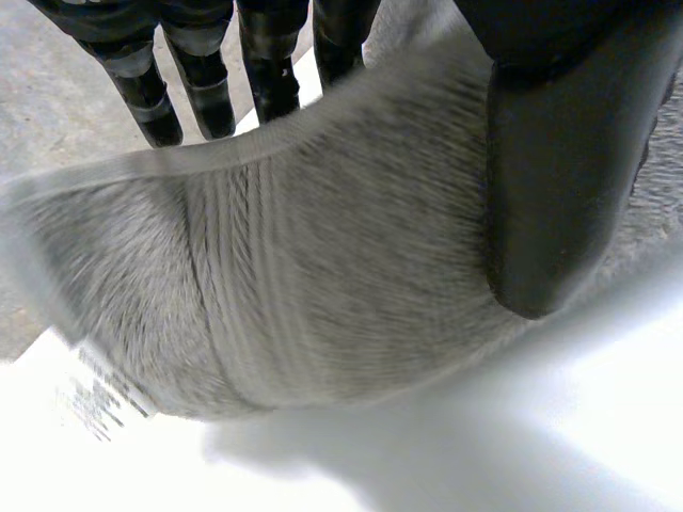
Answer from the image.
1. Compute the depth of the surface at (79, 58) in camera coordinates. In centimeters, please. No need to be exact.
about 53 cm
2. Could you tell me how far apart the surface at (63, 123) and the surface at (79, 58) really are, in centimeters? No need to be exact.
about 8 cm
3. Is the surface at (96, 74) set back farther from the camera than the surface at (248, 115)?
no
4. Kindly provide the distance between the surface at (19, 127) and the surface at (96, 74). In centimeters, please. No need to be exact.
about 11 cm
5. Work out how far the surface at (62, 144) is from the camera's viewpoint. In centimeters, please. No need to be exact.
about 53 cm
